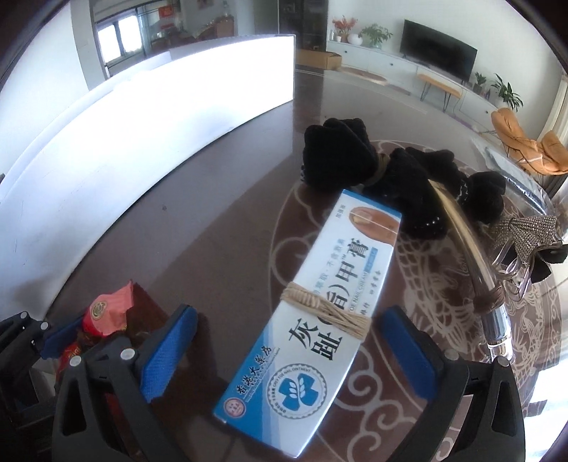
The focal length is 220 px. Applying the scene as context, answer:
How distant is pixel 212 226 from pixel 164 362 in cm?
9.7

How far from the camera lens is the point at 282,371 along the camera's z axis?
0.252 feet

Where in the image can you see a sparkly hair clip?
[522, 231]

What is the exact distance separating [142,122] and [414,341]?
8.71 inches

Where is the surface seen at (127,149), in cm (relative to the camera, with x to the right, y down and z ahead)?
(-12.7, -7.5, 12.7)

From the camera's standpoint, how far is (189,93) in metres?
0.142

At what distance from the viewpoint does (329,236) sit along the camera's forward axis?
0.111 m

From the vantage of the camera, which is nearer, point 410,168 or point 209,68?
point 410,168

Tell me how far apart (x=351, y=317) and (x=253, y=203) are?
0.105 meters

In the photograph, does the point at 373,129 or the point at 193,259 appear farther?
the point at 373,129

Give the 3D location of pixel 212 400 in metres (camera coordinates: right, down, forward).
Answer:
(-0.040, 0.082, 0.088)

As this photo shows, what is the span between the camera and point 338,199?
0.126m

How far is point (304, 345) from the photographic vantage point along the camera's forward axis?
83 mm

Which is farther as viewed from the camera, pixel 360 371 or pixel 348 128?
pixel 348 128

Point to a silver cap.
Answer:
[497, 327]

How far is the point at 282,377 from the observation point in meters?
0.075

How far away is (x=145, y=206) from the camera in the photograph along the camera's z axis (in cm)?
15.8

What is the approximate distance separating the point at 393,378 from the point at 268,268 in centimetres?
9.8

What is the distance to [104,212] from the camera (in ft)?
0.442
